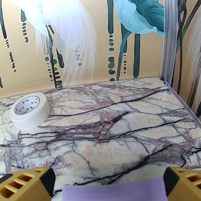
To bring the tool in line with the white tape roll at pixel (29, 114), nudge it left.
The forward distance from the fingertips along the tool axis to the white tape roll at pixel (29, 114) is 16 centimetres.
